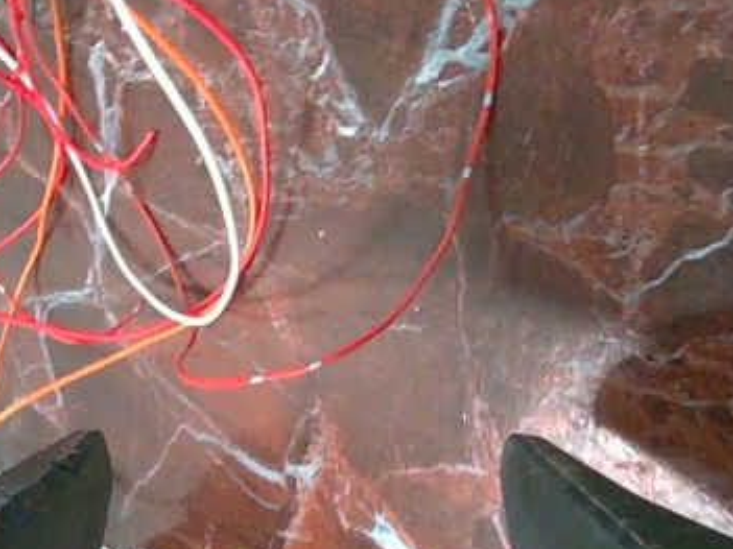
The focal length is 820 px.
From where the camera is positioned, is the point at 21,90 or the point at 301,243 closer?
the point at 301,243

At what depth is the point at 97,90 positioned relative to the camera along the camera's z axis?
24.8 centimetres

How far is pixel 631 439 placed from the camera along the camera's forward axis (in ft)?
0.507

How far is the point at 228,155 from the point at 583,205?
99 mm

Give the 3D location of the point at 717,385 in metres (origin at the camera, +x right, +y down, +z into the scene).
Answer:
(0.060, 0.019, 0.143)

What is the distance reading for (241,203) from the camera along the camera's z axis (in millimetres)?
215

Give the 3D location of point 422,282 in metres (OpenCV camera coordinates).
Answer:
(0.012, 0.002, 0.181)

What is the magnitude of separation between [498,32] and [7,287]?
0.233 m

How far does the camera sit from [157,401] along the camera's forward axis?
25.9cm

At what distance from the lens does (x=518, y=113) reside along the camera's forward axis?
0.159 metres

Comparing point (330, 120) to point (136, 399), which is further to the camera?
point (136, 399)

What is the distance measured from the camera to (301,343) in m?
0.209

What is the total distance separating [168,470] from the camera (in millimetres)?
263

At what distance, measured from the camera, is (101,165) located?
254 mm

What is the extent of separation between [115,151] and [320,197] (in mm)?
86

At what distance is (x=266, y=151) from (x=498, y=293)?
7.2cm

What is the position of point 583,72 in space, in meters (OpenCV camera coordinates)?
(0.038, -0.035, 0.149)

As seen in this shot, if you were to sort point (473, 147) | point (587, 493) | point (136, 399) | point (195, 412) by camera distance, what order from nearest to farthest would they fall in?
1. point (587, 493)
2. point (473, 147)
3. point (195, 412)
4. point (136, 399)

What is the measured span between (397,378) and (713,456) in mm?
71

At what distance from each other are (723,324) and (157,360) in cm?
17.1

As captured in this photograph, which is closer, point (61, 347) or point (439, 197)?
point (439, 197)

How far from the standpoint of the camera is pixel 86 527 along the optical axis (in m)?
0.128

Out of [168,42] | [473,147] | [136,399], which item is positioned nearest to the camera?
[473,147]
